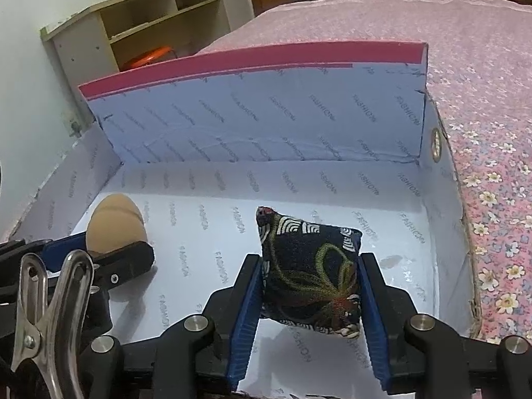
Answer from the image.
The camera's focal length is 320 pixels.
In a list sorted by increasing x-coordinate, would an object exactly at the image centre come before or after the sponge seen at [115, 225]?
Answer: after
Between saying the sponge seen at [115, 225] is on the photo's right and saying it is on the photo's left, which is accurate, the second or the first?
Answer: the second
